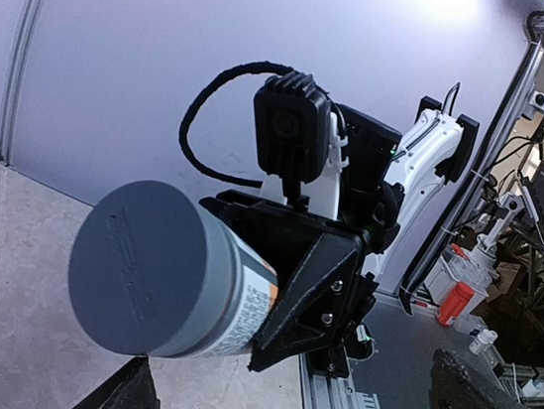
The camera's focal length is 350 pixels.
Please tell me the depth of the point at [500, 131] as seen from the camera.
63.6 cm
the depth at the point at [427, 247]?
75.7 cm
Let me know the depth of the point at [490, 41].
57.4 cm
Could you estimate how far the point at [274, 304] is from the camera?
14.1 cm
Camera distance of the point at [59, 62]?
59.9 cm
